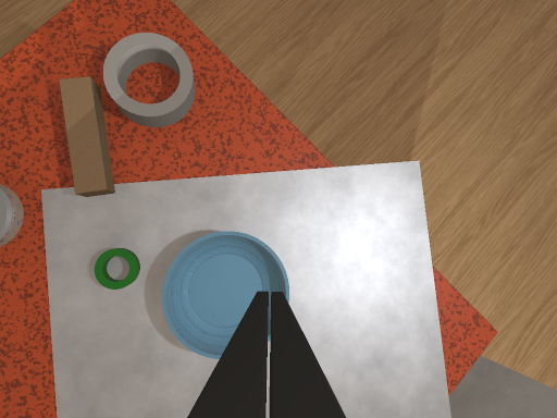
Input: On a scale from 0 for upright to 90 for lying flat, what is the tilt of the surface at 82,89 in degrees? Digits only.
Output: 90
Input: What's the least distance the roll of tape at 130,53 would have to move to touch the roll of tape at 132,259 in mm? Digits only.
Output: 166
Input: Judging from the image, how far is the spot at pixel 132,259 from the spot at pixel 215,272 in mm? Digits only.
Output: 107
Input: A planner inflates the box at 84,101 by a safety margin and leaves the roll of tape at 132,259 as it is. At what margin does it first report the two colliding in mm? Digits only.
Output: 72
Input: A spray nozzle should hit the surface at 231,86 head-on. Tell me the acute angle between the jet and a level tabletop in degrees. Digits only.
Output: 90
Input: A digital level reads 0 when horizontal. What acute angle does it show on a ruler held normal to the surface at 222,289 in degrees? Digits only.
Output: 90
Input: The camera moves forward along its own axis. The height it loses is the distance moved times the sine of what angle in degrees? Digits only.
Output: 80
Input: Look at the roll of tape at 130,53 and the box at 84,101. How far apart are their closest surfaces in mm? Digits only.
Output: 16
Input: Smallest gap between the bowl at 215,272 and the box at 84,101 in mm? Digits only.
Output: 117
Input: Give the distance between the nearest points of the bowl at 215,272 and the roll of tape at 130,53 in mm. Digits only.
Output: 159
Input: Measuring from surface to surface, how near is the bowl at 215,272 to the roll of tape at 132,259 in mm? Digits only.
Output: 42
